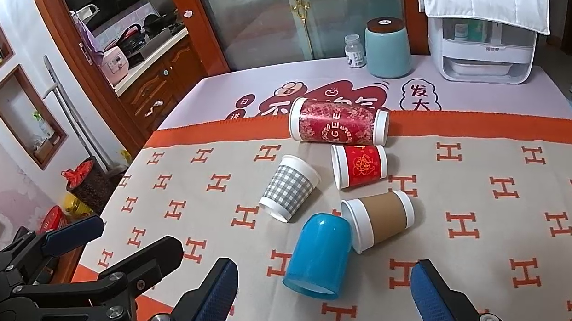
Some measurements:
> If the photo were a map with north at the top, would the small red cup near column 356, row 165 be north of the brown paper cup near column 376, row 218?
yes
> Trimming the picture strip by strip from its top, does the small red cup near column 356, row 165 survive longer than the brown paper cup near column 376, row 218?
no
